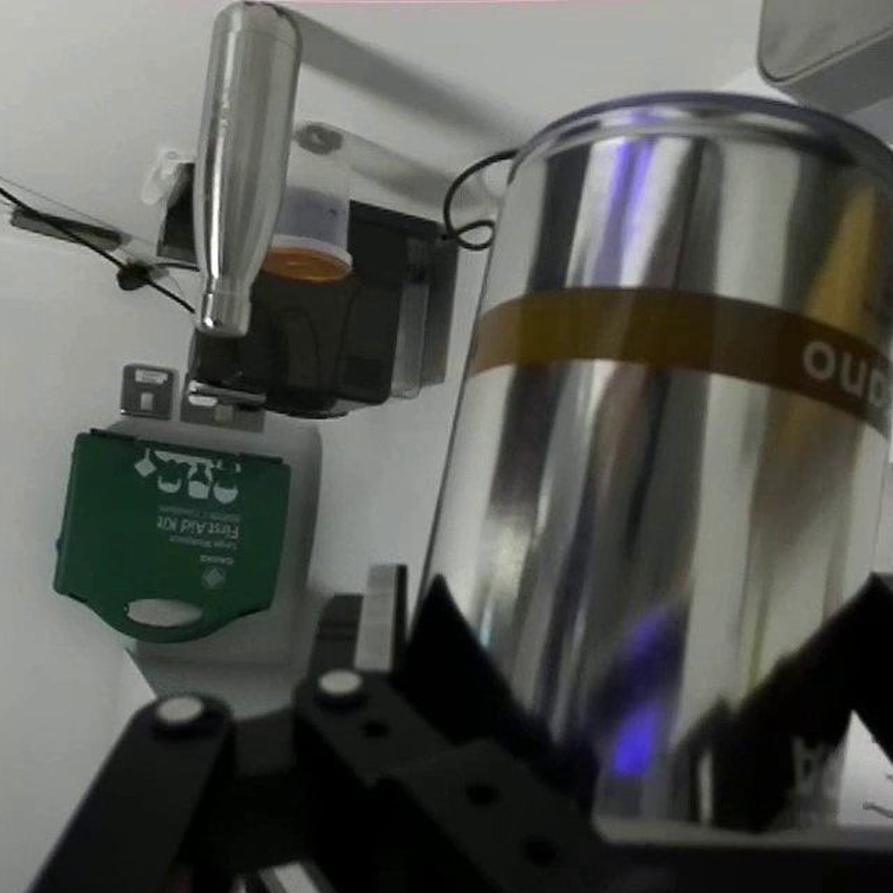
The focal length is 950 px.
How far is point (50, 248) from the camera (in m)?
1.586
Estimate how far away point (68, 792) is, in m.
1.630
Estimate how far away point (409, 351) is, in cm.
122.1
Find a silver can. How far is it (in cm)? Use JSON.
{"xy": [666, 480], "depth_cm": 13.0}
